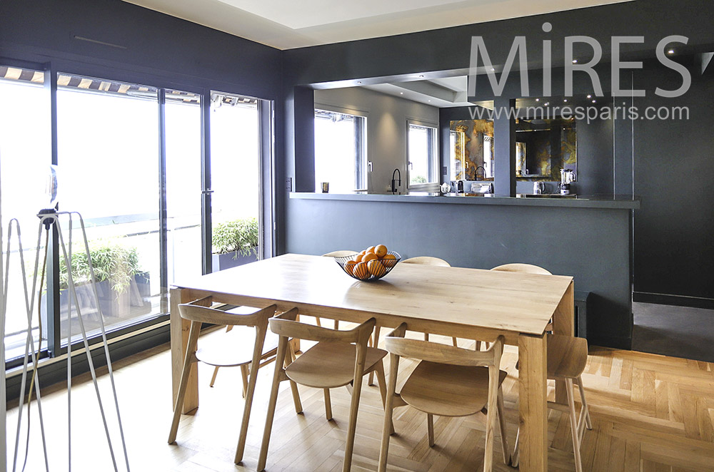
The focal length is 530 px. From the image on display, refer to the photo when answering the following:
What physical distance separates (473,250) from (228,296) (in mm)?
2467

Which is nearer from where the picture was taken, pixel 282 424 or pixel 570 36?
pixel 282 424

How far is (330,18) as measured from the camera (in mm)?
4391

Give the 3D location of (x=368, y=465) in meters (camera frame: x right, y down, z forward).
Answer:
(0.05, 1.05, 2.41)

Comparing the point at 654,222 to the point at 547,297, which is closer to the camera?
the point at 547,297

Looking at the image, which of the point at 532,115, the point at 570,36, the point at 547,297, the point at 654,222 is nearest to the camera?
the point at 547,297

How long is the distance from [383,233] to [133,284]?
2213 mm

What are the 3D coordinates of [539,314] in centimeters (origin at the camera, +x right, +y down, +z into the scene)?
(77, 33, 223)

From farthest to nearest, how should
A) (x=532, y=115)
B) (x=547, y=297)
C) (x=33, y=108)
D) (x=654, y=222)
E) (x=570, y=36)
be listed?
(x=532, y=115) > (x=654, y=222) > (x=570, y=36) > (x=33, y=108) > (x=547, y=297)

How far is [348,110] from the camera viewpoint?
7.34 m

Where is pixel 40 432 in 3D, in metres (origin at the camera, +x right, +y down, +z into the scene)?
(-1.68, 1.04, 2.81)

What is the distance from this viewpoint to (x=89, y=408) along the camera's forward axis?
306cm

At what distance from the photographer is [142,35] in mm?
3943

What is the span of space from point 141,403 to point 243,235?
2.30 meters

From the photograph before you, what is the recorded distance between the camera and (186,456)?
2.52m

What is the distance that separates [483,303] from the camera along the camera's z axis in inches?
95.8

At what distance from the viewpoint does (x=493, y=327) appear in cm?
207

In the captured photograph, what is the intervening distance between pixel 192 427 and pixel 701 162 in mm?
4841

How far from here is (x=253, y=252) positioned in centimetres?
534

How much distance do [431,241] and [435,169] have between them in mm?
5683

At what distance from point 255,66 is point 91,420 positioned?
11.4 ft

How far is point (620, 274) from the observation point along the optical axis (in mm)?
3949

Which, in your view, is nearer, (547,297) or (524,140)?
(547,297)
